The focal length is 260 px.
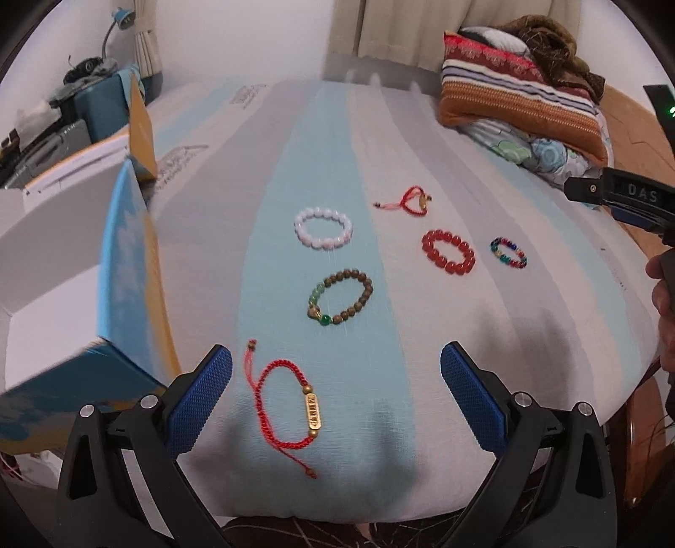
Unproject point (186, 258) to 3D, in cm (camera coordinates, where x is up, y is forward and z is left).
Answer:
(2.2, 25.8, 16.7)

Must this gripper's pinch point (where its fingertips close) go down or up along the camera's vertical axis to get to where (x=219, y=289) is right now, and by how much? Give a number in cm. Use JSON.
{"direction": "up", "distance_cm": 2.3}

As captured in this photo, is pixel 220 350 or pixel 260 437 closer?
pixel 220 350

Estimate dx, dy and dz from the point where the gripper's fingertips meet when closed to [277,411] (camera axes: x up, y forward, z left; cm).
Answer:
(-6.8, 4.6, 4.4)

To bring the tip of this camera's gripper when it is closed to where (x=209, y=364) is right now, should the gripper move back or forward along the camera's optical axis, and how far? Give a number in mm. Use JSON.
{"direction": "back", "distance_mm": 43}

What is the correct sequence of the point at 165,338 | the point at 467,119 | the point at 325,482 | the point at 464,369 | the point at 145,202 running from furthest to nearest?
the point at 467,119 > the point at 145,202 > the point at 165,338 > the point at 325,482 > the point at 464,369

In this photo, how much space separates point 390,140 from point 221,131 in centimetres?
42.8

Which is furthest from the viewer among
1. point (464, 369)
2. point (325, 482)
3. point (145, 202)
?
point (145, 202)

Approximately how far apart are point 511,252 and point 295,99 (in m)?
0.814

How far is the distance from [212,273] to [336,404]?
17.5cm

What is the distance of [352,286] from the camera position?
0.257m

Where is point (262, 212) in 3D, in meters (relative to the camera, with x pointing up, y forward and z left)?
(0.084, 0.319, 0.094)

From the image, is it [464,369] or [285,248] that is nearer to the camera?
[464,369]

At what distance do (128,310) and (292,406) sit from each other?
0.135m

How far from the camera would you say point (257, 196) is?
342 millimetres

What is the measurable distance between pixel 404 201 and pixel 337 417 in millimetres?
304

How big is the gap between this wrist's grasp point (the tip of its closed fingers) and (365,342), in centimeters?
9.8

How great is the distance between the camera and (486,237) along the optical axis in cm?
34.7

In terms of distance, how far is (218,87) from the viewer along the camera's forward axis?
0.778 meters

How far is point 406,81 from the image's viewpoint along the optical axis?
36.88 inches

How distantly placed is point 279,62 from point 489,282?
1.191 metres

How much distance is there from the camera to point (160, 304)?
0.206m

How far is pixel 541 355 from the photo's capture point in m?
0.224

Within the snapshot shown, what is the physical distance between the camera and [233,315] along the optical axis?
222 millimetres

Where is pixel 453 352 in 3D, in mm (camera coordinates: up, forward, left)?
(-31, 96, -49)

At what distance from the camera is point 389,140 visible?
57.4 centimetres

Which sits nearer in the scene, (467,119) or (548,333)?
(548,333)
